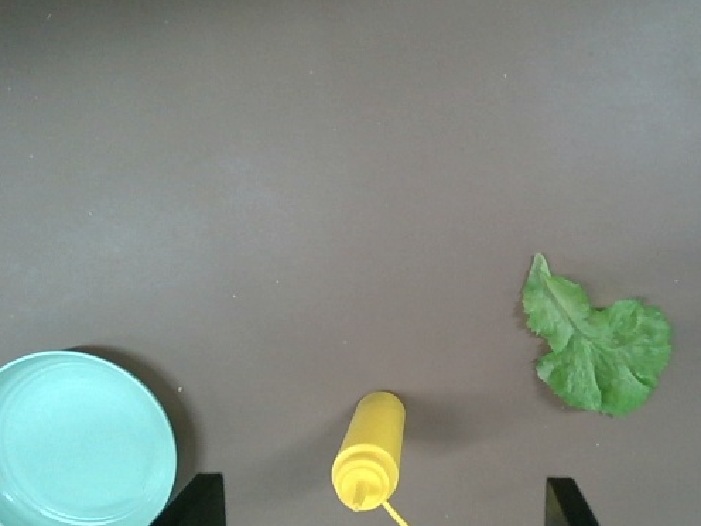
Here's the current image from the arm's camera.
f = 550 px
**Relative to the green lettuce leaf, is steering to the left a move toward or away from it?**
Away from

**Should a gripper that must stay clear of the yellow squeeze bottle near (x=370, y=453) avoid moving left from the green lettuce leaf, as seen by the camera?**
Yes

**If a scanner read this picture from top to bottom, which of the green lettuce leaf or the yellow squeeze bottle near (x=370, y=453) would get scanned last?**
The yellow squeeze bottle

